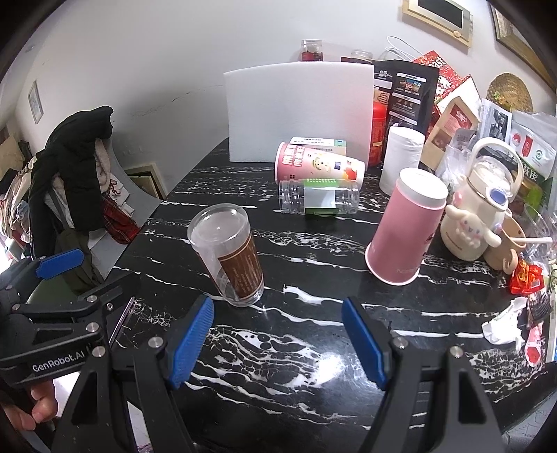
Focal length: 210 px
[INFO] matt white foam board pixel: <299, 111>
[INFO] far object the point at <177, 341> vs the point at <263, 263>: The point at <263, 263>
